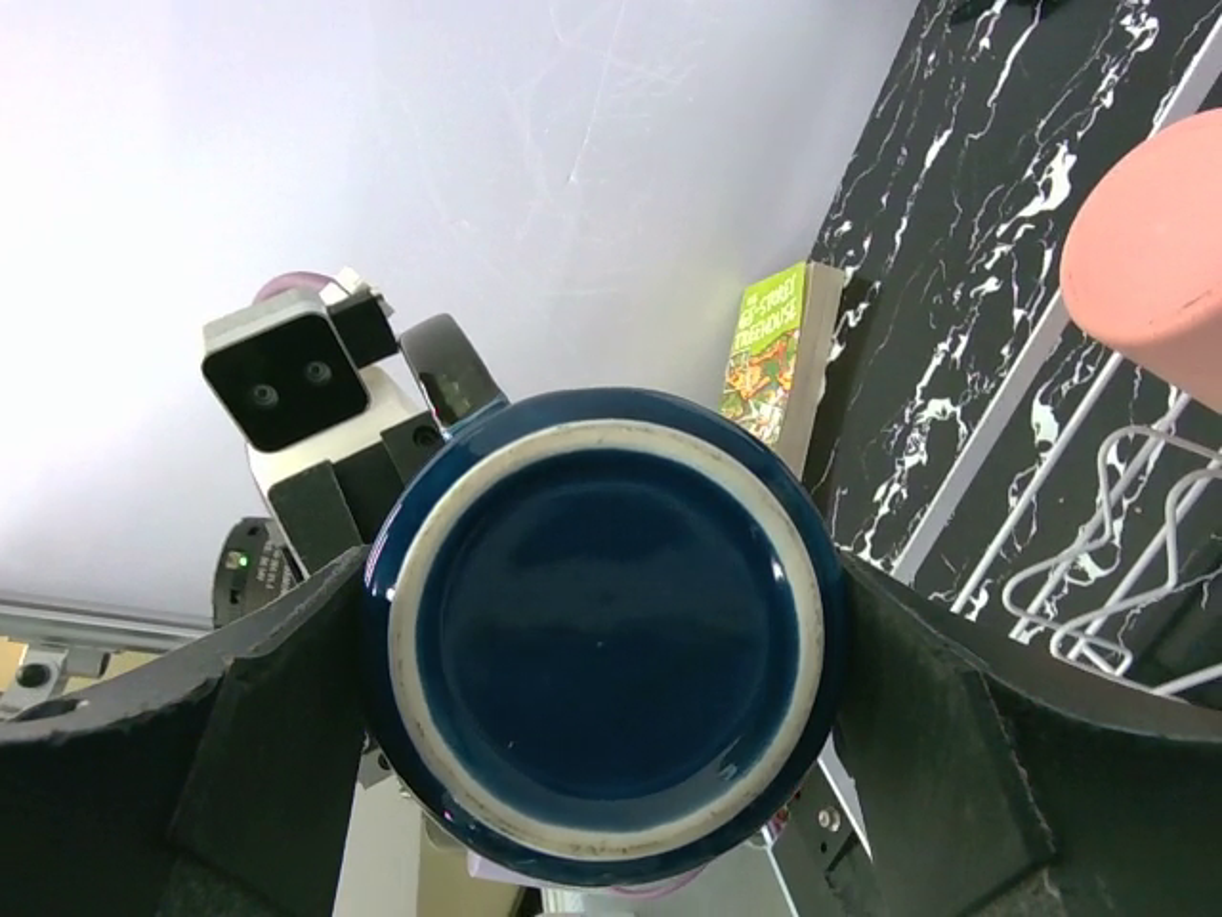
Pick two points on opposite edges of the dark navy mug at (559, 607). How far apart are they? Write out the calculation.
True size ~ 7.7 cm
Endpoints: (367, 579), (845, 651)
Apparent size = sqrt((845 - 367)**2 + (651 - 579)**2) = 483 px
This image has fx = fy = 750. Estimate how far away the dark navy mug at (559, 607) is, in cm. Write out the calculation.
Depth = focal length * true size / apparent size = 750 * 7.7 / 483 = 12.0 cm
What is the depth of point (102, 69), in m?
0.539
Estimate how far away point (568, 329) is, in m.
0.696
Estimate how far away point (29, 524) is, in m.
0.685
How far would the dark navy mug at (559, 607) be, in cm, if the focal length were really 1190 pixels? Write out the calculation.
Depth = focal length * true size / apparent size = 1190 * 7.7 / 483 = 19.0 cm
